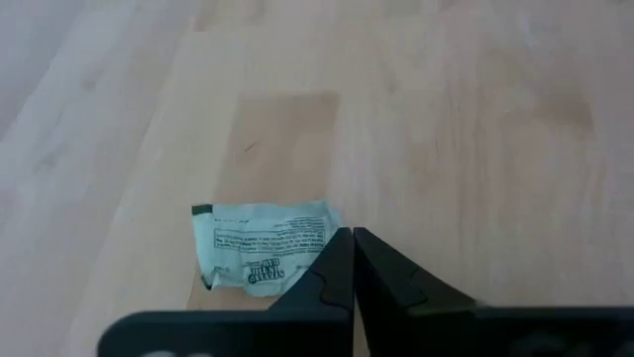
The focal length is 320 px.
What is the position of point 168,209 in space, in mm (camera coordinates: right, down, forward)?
(-59, 11, 126)

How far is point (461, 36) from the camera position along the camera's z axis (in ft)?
0.437

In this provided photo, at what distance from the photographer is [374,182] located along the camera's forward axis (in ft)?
0.361

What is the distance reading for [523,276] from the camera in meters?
0.088

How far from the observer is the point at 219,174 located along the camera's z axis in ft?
0.419

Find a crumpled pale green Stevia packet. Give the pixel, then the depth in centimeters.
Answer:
(264, 247), 10.3 centimeters

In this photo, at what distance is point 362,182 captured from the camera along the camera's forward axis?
111 millimetres

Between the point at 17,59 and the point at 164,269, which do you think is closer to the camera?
the point at 164,269

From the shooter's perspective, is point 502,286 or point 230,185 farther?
point 230,185

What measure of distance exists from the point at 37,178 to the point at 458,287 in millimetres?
189

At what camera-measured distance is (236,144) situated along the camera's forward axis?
0.434ft

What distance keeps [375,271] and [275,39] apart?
127 mm

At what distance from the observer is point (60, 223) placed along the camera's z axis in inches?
5.41

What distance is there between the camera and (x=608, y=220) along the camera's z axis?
0.294 feet

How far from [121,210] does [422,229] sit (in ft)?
0.389

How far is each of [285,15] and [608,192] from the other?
0.499ft

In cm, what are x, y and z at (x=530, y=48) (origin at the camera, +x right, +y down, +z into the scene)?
(8.2, -5.2, 12.3)

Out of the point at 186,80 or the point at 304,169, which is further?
the point at 186,80
